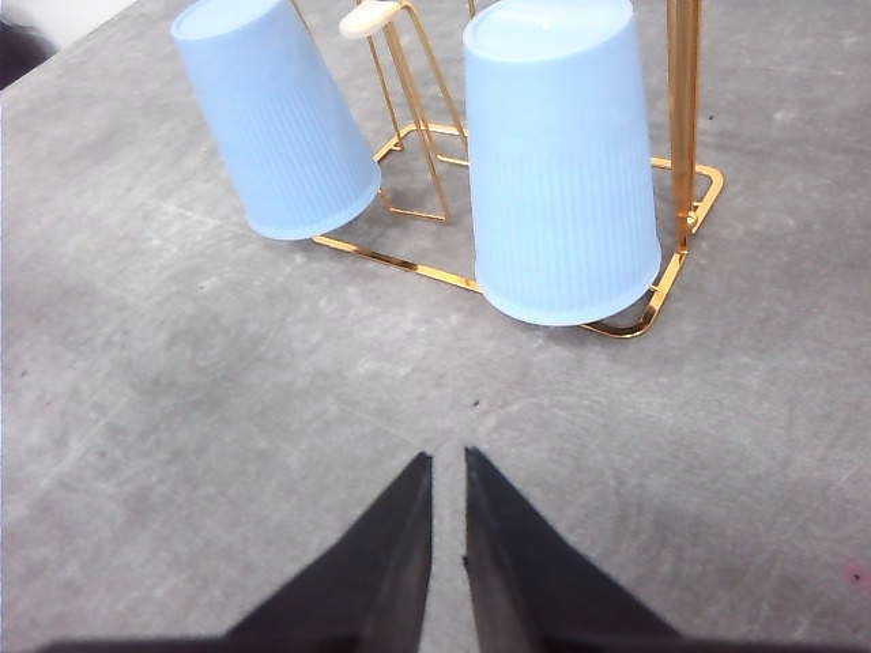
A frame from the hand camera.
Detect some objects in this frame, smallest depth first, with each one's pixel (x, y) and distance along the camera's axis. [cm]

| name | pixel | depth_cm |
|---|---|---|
| light blue cup | [561, 173] | 21.6 |
| light blue cup | [300, 166] | 31.2 |
| gold wire rack | [696, 188] | 34.5 |

